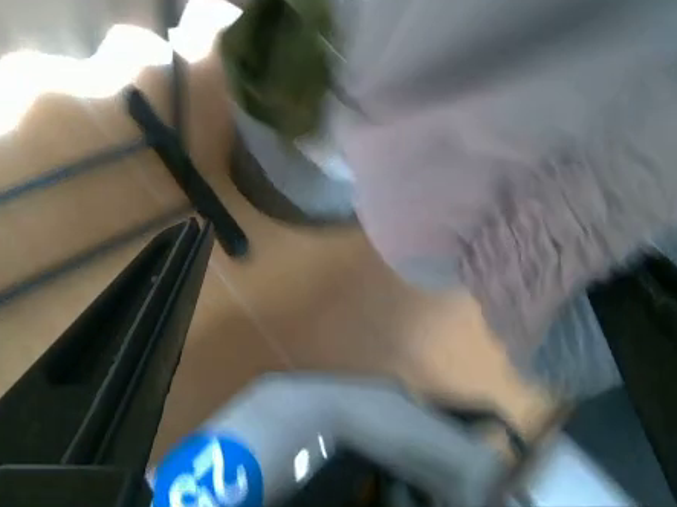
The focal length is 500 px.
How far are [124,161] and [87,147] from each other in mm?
71

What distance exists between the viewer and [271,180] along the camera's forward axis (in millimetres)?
832

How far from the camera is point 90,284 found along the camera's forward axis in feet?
2.734

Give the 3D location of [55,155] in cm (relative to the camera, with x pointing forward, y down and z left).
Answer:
(92.0, -18.1, 51.9)

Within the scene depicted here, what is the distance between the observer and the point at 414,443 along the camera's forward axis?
1.777 ft

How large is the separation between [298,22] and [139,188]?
58.1cm

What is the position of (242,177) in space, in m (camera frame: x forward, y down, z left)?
(0.933, -0.141, 0.180)

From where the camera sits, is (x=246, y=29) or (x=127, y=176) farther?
(x=127, y=176)

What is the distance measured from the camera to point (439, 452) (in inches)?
21.15

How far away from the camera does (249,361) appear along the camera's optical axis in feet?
2.732

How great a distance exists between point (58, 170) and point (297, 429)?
682 mm

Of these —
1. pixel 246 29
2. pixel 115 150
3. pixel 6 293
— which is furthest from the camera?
pixel 115 150

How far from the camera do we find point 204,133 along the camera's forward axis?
39.47 inches

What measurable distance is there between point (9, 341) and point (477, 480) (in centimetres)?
70.7

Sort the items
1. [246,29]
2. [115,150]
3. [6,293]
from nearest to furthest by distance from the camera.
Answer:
[246,29] < [6,293] < [115,150]

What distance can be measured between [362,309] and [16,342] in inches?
22.13

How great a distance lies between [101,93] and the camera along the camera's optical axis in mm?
991

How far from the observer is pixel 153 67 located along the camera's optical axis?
1.027 meters

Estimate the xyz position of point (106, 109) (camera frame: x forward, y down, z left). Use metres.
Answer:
(0.982, -0.283, 0.455)

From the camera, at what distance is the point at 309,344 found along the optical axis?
86.8cm

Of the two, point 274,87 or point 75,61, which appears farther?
point 75,61

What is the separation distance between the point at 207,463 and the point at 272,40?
0.422 meters
